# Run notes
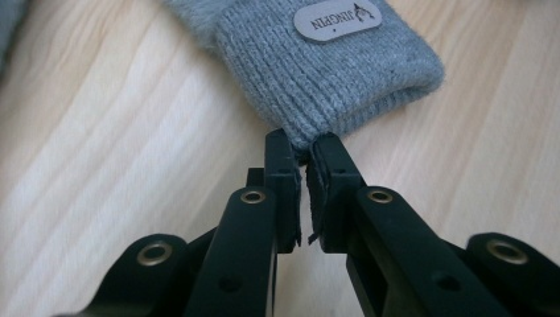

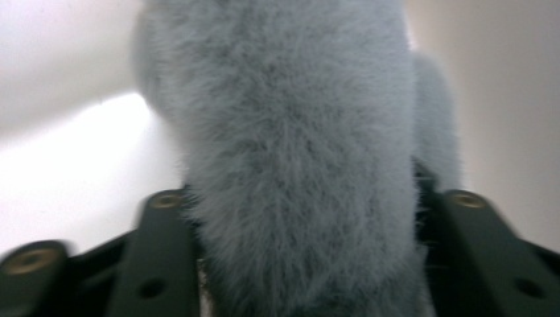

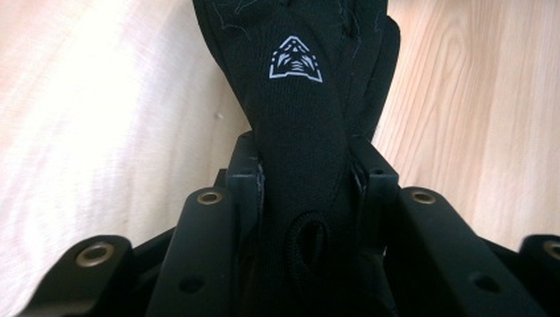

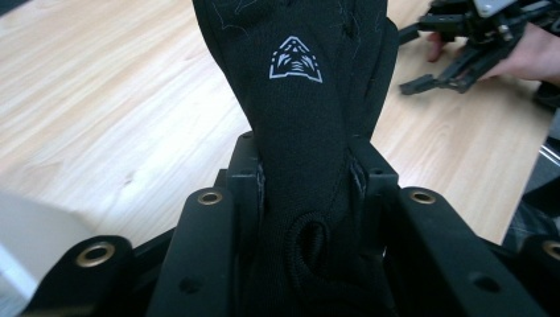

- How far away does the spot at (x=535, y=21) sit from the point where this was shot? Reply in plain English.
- Measured from the camera, the spot at (x=535, y=21) is 30 centimetres away.
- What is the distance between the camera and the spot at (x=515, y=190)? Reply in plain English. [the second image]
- The distance from the camera to the spot at (x=515, y=190) is 16 centimetres.
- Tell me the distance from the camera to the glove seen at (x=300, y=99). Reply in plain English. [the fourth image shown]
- Measured from the camera, the glove seen at (x=300, y=99) is 9 centimetres away.
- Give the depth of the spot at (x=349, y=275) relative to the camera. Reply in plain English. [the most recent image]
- From the look of it, the spot at (x=349, y=275) is 9 centimetres from the camera.
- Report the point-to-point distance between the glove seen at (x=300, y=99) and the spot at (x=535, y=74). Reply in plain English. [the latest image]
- The real-world distance between the glove seen at (x=300, y=99) and the spot at (x=535, y=74) is approximately 39 centimetres.
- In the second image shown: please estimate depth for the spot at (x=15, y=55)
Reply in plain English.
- The image puts the spot at (x=15, y=55) at a depth of 12 centimetres.
